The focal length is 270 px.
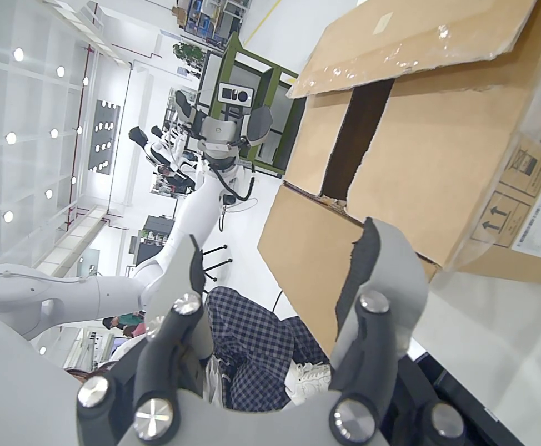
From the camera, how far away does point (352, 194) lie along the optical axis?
262 millimetres

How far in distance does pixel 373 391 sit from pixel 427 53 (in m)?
0.22

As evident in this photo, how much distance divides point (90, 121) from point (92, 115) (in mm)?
123

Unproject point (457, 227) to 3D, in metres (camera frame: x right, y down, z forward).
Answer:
(0.119, 0.003, 0.167)

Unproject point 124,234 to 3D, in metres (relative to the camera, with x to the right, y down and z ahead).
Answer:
(-3.230, 0.248, 5.701)

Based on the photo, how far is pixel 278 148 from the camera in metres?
2.15

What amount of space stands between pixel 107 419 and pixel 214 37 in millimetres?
6355

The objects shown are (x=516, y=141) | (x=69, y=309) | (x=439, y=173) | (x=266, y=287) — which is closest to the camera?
(x=516, y=141)

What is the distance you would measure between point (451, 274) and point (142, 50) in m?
6.96

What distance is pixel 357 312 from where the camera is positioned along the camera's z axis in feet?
0.26

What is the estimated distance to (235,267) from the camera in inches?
120.97

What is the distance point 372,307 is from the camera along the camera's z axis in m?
0.08

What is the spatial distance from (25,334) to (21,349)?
0.17m

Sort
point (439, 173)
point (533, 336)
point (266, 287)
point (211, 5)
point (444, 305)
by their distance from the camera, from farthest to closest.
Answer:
point (211, 5), point (266, 287), point (444, 305), point (533, 336), point (439, 173)

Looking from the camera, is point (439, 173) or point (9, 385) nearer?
point (439, 173)

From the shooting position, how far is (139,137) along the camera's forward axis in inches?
129.75

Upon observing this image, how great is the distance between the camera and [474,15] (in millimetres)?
157

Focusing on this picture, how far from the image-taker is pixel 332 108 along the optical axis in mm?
328

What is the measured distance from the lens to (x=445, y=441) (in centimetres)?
5.6

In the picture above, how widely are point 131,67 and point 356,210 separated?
22.337 ft

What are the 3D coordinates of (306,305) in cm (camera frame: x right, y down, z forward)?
(3.9, 9.1, 29.0)

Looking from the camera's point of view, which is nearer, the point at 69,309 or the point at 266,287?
the point at 69,309

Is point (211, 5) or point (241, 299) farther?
point (211, 5)
